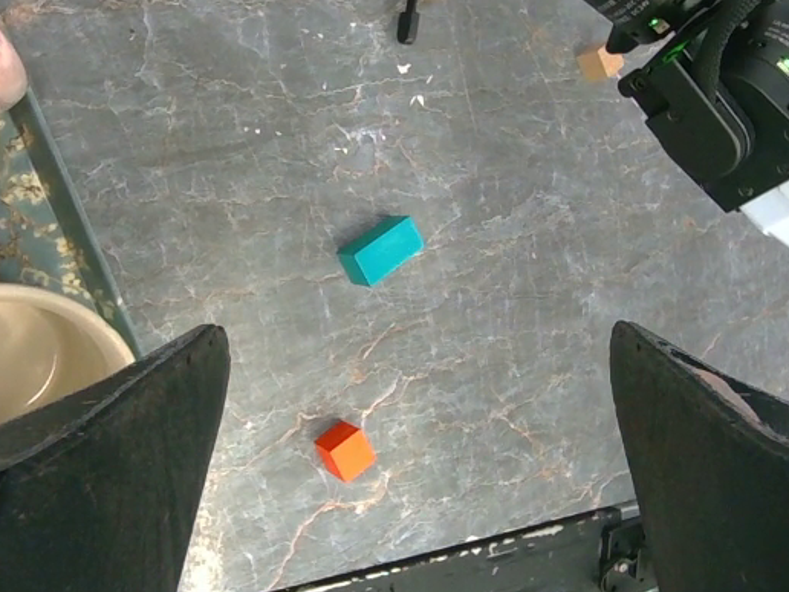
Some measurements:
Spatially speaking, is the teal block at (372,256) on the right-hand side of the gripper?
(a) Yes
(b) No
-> (b) No
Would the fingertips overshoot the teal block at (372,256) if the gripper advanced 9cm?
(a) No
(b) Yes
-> (a) No
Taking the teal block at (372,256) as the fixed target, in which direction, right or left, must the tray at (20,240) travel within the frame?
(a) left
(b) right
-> (b) right
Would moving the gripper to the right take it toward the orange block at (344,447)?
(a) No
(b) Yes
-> (a) No
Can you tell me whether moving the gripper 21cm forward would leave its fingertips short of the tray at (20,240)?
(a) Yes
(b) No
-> (b) No
